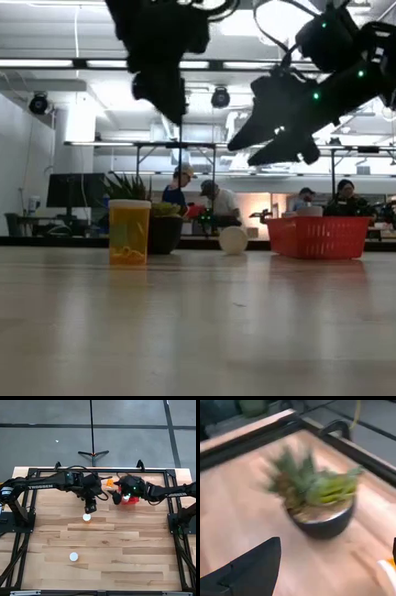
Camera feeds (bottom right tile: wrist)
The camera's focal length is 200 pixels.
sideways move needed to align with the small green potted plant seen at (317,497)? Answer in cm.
Around 1.6 centimetres to the left.
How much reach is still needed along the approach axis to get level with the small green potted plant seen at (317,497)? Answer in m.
The small green potted plant seen at (317,497) is 0.144 metres ahead.
